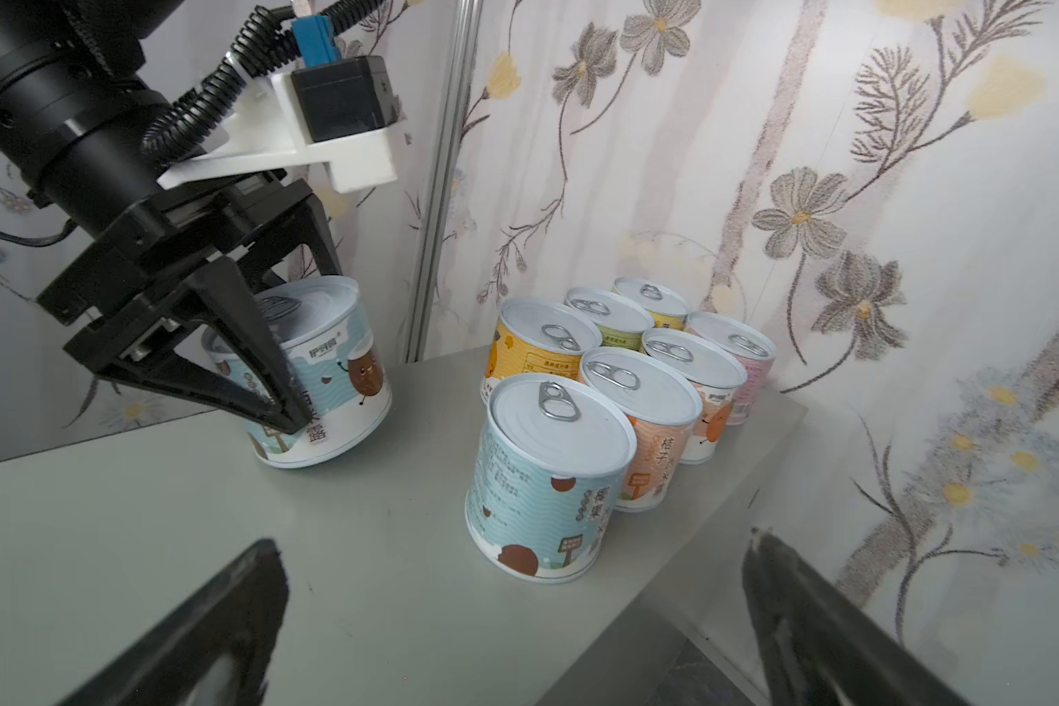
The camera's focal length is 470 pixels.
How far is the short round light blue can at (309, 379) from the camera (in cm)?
23.5
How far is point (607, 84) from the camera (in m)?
0.669
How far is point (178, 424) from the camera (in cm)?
24.8
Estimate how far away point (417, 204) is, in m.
0.921
